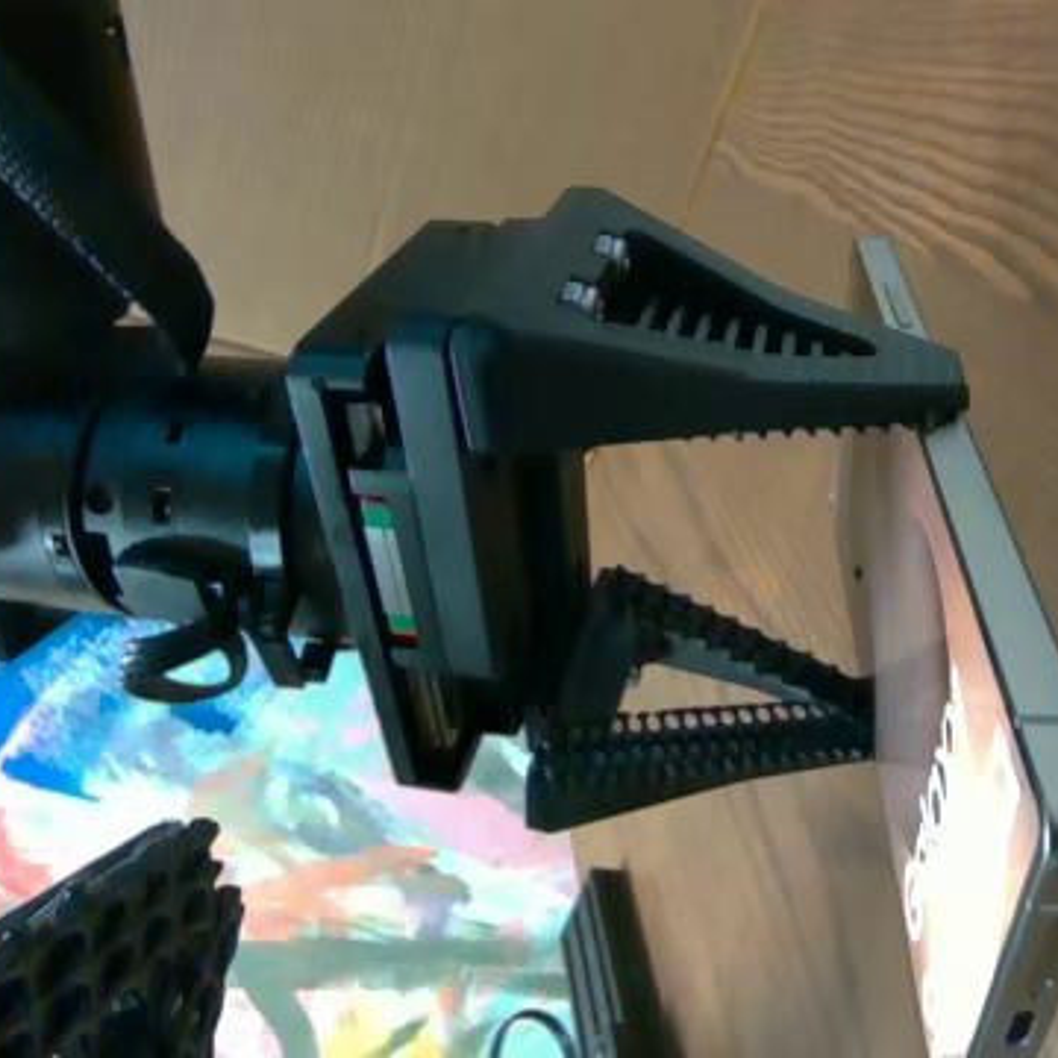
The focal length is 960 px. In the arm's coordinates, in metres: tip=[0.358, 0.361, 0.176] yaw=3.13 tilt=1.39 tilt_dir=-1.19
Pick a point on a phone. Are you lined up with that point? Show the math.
Phone: at (1006, 821)
Where the gripper would land if lowered straight down: (974, 933)
Error right in the picture: about 0.015 m
Error up in the picture: about 0.007 m
Picture right, in the arm's axes = (cos(yaw), sin(yaw)) = (cos(3.13), sin(3.13)) = (-1.000, 0.012)
Picture up, in the arm's axes = (-sin(yaw), cos(yaw)) = (-0.012, -1.000)
Move = error right * picture right + error up * picture up = 0.015 * (-1.000, 0.012) + 0.007 * (-0.012, -1.000) = (-0.015, -0.007) m
New position = tip + move = (0.358, 0.361) + (-0.015, -0.007) = (0.343, 0.354) m
Distance to move = sqrt((-0.015)^2 + (-0.007)^2) = 0.017 m
Lined up (within 0.02 m)? 0.017 < 0.02, so yes
